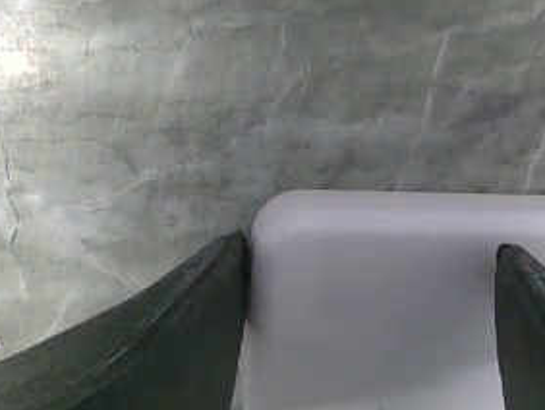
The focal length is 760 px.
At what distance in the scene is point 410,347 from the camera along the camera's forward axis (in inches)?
6.02

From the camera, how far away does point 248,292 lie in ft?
0.49

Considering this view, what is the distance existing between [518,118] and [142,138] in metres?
0.08

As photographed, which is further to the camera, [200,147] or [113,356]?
[200,147]

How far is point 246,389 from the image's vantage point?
157 mm

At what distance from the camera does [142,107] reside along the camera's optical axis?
144 millimetres

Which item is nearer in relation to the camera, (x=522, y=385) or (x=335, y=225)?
(x=522, y=385)

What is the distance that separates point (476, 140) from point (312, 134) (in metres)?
0.04

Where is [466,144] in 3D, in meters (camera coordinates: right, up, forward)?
(0.041, 0.013, 0.155)

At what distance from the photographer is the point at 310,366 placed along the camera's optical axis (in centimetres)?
15.2

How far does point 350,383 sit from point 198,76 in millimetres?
68

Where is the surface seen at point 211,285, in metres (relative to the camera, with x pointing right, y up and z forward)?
(-0.009, -0.013, 0.124)

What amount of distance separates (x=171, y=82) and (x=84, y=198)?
0.092ft

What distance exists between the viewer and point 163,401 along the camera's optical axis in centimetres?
10.1

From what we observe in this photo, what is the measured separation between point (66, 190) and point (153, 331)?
5.6 centimetres

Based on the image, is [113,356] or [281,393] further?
[281,393]

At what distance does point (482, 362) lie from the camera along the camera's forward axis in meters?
0.16

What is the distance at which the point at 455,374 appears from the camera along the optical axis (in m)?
0.16

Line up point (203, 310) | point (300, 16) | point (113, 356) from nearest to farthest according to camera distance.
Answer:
point (113, 356) → point (203, 310) → point (300, 16)

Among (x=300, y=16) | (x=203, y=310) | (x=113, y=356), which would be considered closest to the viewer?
(x=113, y=356)

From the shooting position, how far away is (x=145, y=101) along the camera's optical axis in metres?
0.14

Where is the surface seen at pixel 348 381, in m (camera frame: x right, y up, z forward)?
(0.016, -0.036, 0.155)

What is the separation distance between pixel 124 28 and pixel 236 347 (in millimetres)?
60
